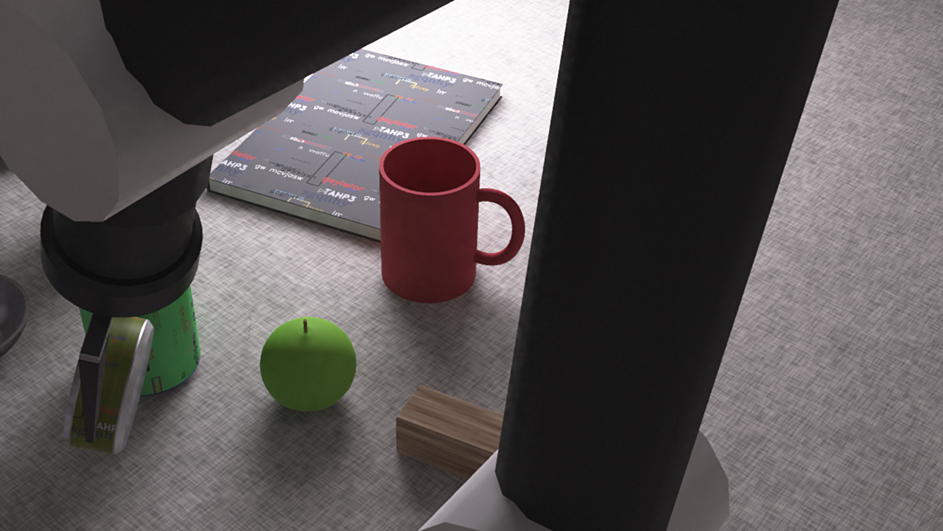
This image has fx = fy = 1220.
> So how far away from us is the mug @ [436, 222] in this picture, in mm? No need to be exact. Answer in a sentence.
The camera is 873 mm from the mug @ [436, 222].
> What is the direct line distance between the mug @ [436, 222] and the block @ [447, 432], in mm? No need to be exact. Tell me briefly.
Somewhere around 168 mm.
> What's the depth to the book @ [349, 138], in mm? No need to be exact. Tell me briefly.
Somewhere near 1064 mm.
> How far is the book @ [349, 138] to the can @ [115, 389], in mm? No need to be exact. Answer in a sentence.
That's roughly 410 mm.
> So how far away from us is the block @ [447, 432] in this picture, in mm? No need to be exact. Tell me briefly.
777 mm from the camera.
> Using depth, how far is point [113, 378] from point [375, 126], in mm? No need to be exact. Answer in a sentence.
It comes to 432 mm.
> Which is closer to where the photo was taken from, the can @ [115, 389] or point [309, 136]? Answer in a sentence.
It looks like the can @ [115, 389] is nearer.
